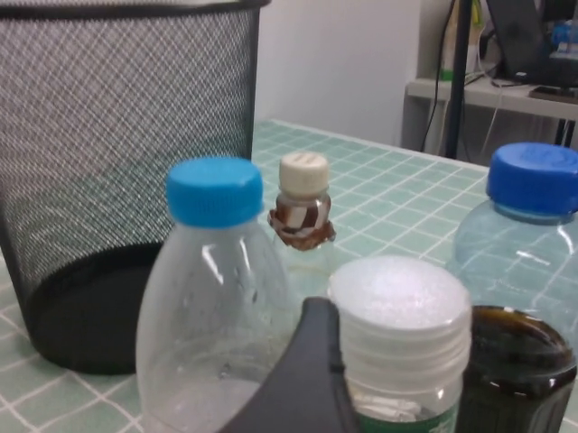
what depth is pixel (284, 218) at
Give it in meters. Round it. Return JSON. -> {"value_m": 0.36}
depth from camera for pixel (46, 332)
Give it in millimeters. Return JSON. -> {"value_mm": 411}
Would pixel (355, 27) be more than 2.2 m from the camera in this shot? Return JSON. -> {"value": false}
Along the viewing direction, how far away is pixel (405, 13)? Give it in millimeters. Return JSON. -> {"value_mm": 1207}
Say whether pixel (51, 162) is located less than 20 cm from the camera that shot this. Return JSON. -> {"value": false}
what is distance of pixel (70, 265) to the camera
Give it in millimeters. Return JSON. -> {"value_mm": 415}
